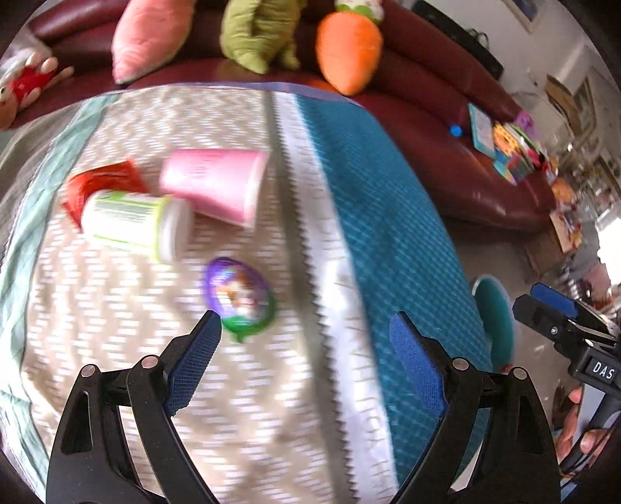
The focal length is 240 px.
The point at [162, 304] has a depth from the camera of 0.166 meters.
Along the camera's viewing axis, the point at [279, 376] is 0.170 meters out.
The depth at the point at [120, 246] is 0.143 meters.
Comparing how far the point at [507, 290] and the point at [159, 296] are from the camera, the nearer is the point at [159, 296].
Of the point at [505, 199] and the point at [287, 424], the more distant from the viewpoint is the point at [505, 199].
The real-world distance between the point at [287, 424] and the point at [279, 376] is approximately 0.041 meters.
